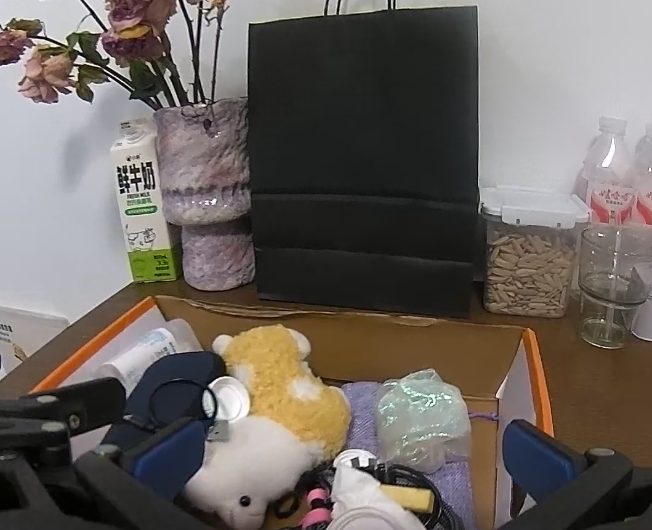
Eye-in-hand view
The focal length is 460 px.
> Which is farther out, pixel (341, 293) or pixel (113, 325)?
pixel (341, 293)
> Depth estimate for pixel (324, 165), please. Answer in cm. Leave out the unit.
48.2
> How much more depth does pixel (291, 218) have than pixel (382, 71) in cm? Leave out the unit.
8.7
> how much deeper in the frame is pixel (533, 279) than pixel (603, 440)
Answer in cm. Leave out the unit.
16.9
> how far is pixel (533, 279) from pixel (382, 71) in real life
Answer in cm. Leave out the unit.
26.5
